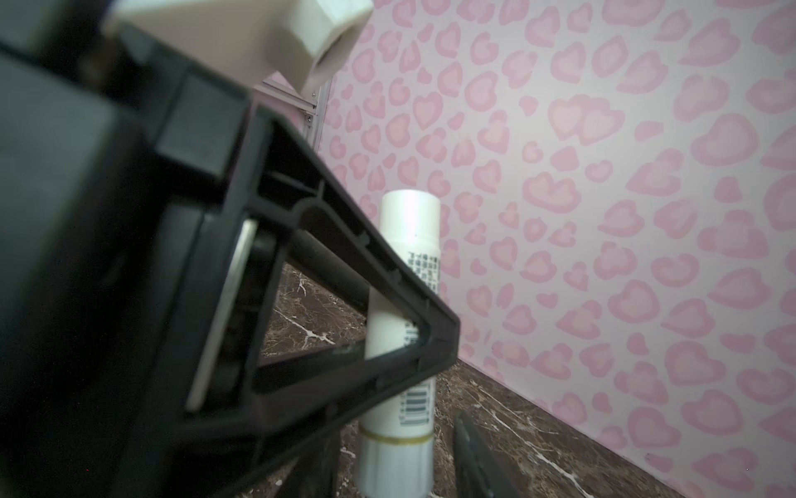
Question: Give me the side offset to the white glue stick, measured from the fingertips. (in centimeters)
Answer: 0.1cm right

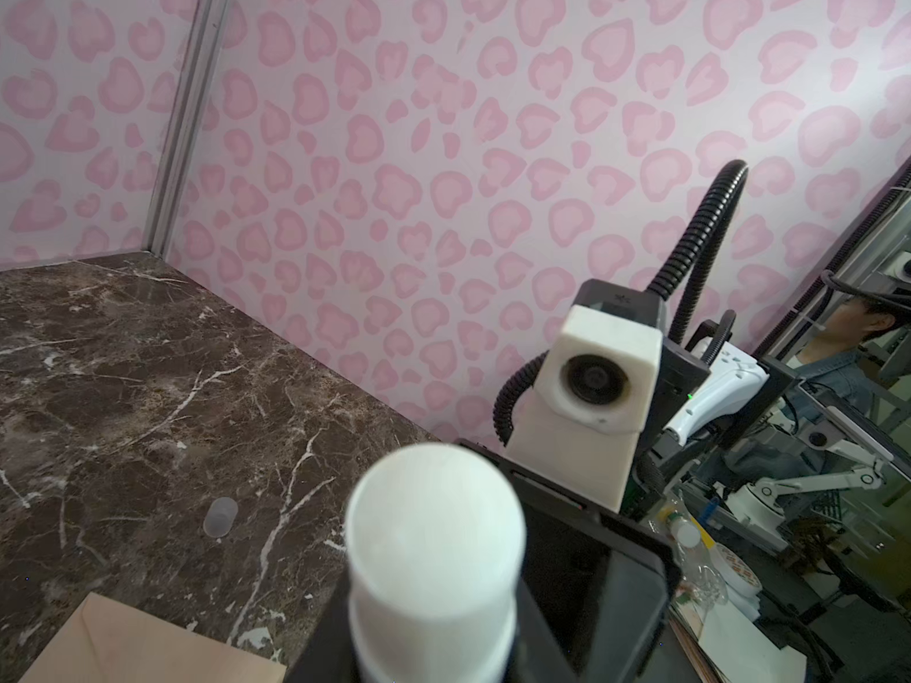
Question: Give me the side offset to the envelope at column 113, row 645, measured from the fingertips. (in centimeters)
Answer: 22.5cm left

